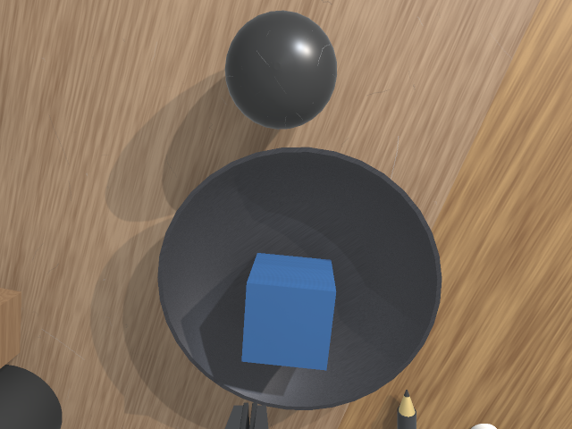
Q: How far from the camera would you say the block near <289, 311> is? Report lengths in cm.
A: ~24.9 cm
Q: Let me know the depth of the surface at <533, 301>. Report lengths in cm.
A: ~30.5 cm
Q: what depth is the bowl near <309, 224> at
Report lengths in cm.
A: ~29.3 cm
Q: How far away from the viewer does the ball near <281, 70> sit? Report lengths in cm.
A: ~20.8 cm
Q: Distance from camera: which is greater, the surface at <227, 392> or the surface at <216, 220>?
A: the surface at <227, 392>
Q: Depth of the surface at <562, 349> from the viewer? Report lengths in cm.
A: ~31.3 cm
